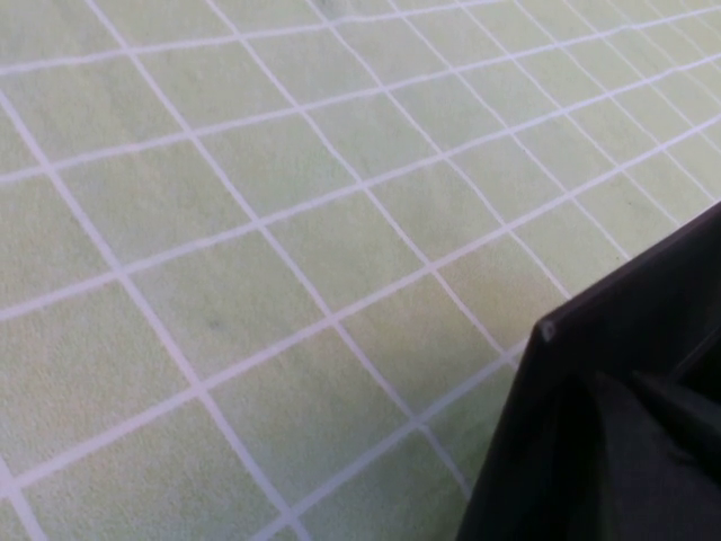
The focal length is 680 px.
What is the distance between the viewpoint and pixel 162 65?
0.791 feet

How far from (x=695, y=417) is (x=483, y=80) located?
0.249 meters

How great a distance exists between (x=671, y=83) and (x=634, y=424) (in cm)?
36.4

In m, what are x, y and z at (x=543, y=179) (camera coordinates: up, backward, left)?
(0.043, -0.295, -0.081)

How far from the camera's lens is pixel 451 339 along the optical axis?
0.221 metres

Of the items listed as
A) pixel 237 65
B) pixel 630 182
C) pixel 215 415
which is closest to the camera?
pixel 215 415

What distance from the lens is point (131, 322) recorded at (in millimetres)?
181

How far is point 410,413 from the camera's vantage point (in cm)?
19.8

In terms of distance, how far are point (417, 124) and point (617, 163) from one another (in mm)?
109

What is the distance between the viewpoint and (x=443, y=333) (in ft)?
0.726

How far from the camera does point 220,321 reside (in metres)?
0.191

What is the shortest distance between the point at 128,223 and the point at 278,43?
0.379 feet

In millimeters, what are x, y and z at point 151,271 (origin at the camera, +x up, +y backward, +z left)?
(2, -192, 57)

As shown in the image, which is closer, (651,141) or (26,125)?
(26,125)

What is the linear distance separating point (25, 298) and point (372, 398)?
96 millimetres

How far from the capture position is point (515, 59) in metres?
0.344

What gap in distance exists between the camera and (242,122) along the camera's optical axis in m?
0.241

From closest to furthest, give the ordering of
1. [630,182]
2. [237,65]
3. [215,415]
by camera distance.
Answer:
[215,415]
[237,65]
[630,182]

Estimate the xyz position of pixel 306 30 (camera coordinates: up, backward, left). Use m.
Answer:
(0.105, -0.287, 0.021)

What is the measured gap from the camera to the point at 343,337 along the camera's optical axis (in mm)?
204

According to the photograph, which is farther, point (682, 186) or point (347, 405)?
point (682, 186)

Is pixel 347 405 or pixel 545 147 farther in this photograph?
pixel 545 147
